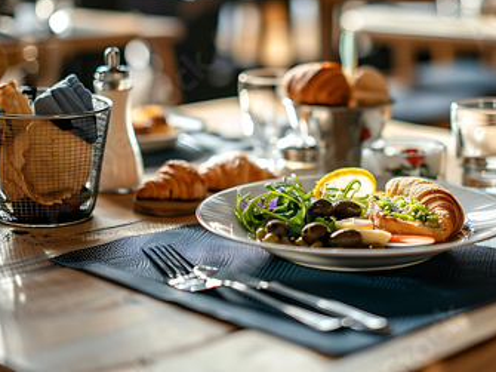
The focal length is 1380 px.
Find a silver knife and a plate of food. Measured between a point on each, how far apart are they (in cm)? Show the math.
Silver knife: at (305, 300), depth ≈ 102.6 cm
Plate of food: at (356, 218), depth ≈ 114.6 cm
Gap across the image ≈ 6.8 cm
Depth gap = 114.6 - 102.6 = 12.0 cm
Straight-line distance = √(gap across the image² + depth gap²) = √(6.8² + 12.0²) = 13.8 cm
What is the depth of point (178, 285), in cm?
108.6
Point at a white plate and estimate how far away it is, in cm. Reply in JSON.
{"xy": [359, 260], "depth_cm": 109.8}
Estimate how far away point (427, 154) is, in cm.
138.7
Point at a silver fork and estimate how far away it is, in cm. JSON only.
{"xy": [202, 282], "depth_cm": 108.8}
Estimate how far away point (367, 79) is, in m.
1.477
